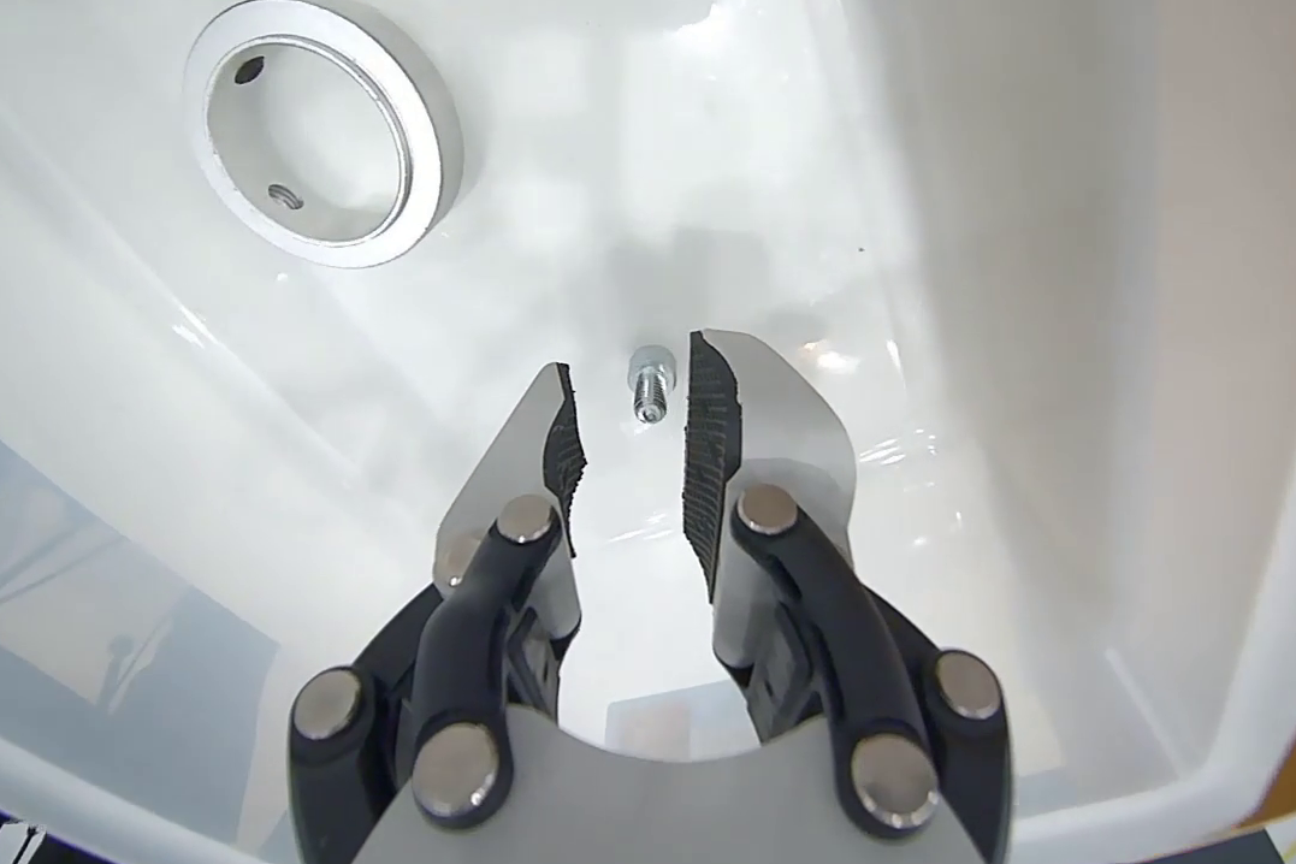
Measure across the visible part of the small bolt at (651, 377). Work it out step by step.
Actual size ≈ 2.0 cm
Edges: (651, 345), (651, 424)
Size in the image = 424 - 345 = 79 px
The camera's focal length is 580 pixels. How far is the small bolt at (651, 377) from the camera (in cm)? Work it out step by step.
Depth = focal length * actual size / size in the image = 580 * 2.0 / 79 = 14.7 cm
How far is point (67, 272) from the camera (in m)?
0.138
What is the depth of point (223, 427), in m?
0.167
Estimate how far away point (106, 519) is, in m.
0.190
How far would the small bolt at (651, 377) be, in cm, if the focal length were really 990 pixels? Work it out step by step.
Depth = focal length * actual size / size in the image = 990 * 2.0 / 79 = 25.1 cm
